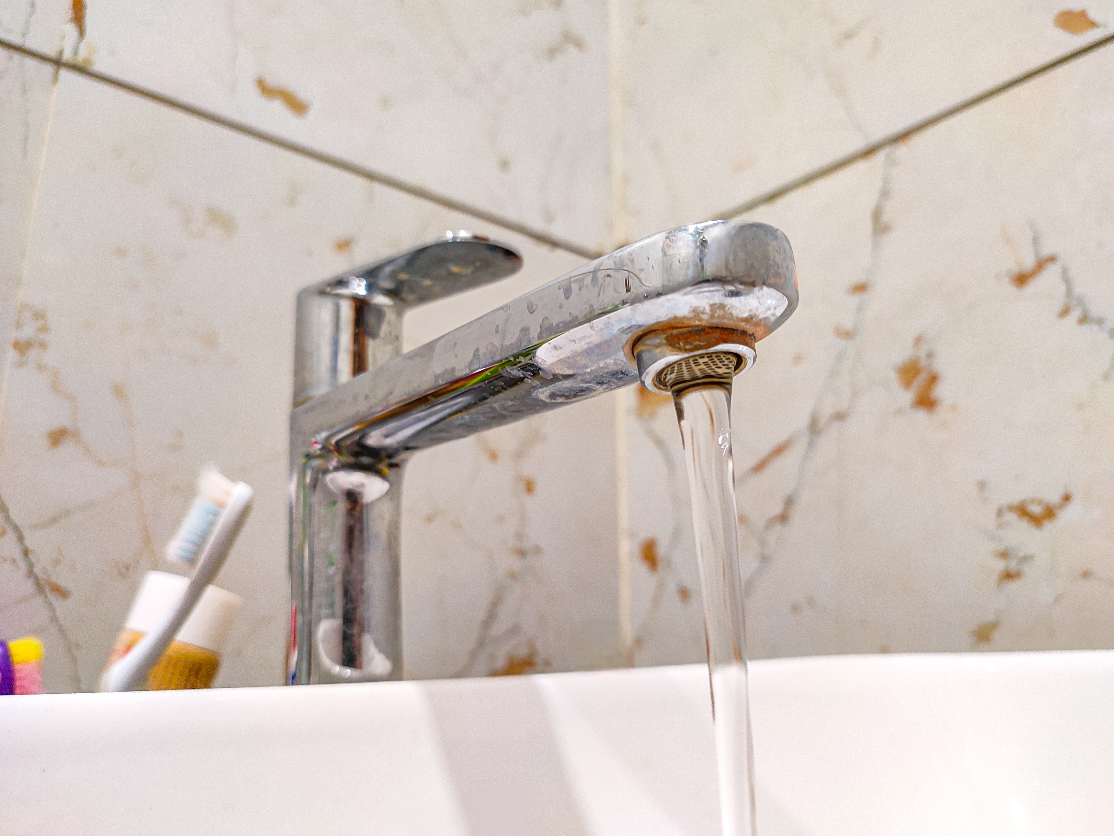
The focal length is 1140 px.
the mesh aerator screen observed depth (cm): 26.0
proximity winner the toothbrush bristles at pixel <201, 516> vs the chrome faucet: chrome faucet
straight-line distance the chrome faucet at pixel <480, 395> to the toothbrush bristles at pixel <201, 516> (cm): 10.7
